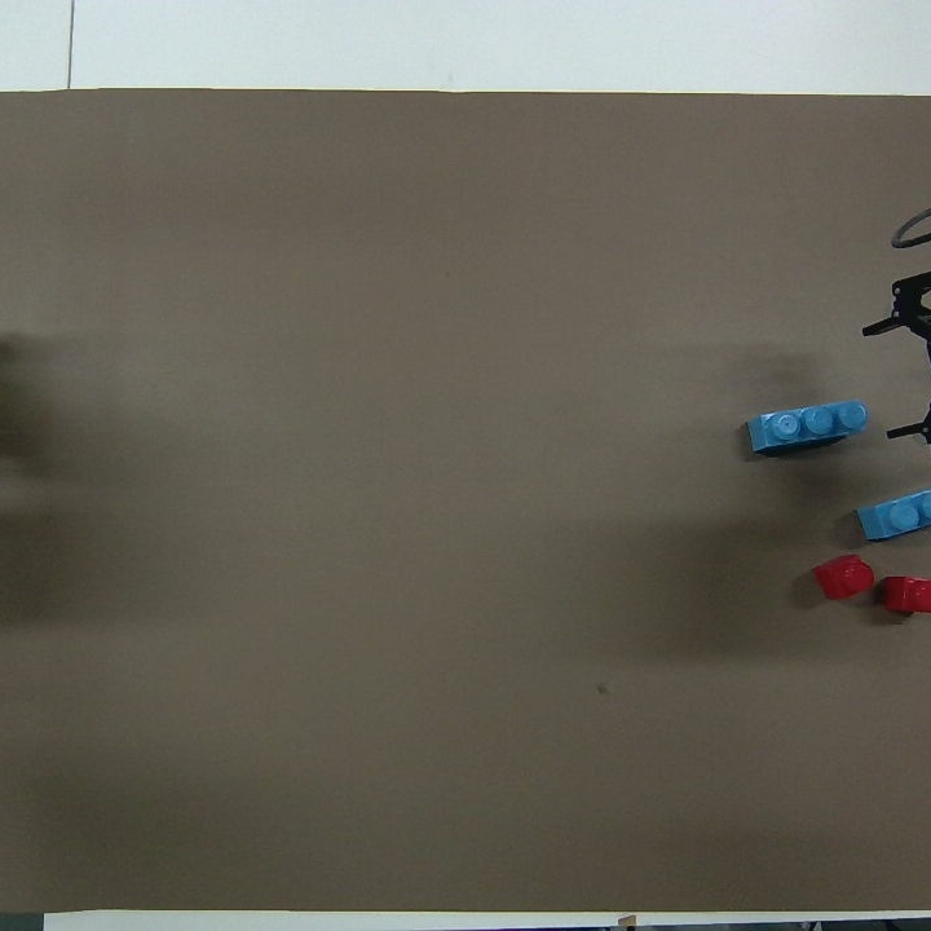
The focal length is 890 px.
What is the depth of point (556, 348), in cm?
87.4
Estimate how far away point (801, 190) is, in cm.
88.8
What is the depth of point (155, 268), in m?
0.88
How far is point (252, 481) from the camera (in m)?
0.86
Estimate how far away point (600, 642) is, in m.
0.84
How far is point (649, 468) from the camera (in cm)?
85.2
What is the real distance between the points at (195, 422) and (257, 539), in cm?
13.1
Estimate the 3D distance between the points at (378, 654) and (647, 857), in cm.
30.9
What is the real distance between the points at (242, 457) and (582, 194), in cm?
42.6
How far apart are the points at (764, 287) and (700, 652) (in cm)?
36.4
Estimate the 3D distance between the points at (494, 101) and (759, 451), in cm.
43.8
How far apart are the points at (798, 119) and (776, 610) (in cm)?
49.2
